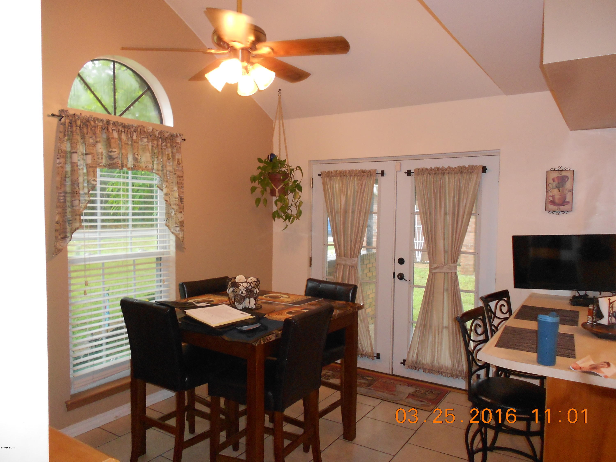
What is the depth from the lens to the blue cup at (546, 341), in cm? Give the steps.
Edges: (549, 312), (548, 365)
Physical size across the line of sight ≈ 23.3 cm
Size in pixels = √((549 - 548)² + (365 - 312)²) = 53 px
Focal length ≈ 460 px
Distance = focal length · physical size / size in pixels = 460 · 23.3 / 53 = 202.2 cm
